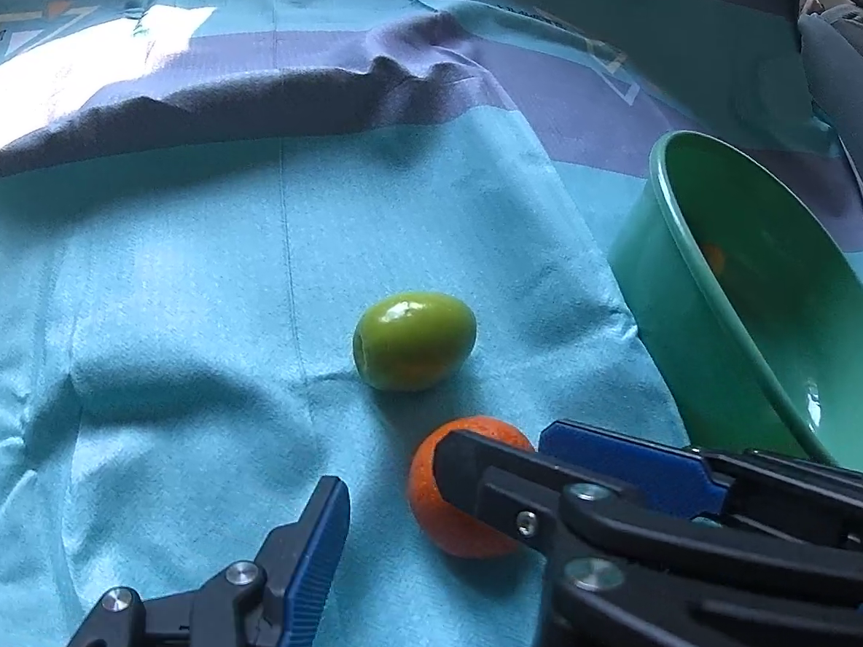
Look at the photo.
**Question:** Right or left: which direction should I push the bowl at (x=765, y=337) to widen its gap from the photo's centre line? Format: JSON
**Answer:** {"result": "right"}

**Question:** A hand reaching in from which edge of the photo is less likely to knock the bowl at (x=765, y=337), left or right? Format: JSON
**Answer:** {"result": "left"}

